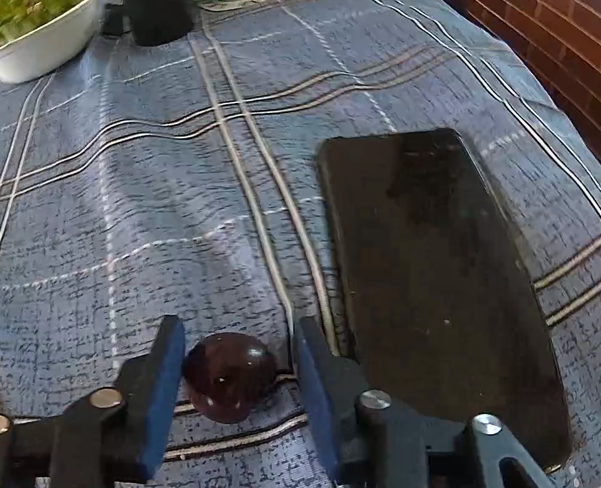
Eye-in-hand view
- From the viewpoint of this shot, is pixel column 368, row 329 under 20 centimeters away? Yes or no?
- Yes.
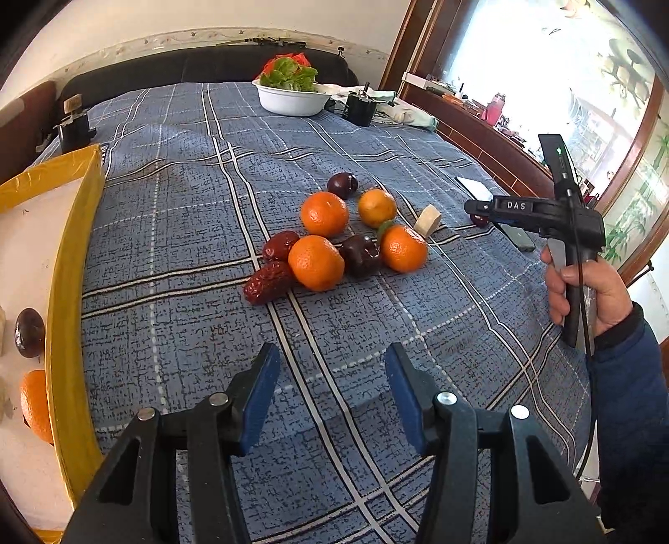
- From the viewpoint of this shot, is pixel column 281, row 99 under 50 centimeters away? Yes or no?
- Yes.
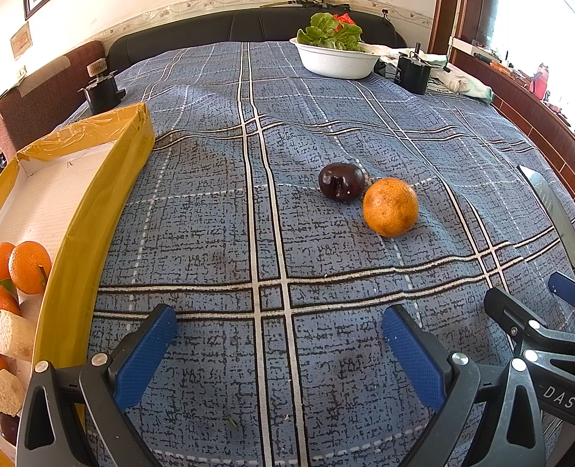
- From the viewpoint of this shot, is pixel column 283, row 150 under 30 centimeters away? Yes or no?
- Yes.
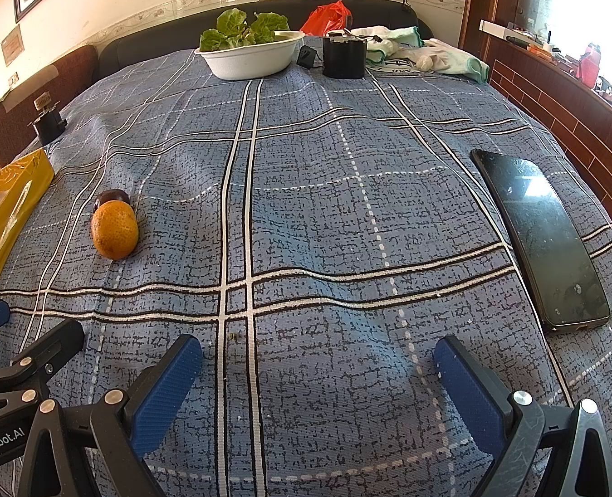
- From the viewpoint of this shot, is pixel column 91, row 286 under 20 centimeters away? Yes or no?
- Yes.
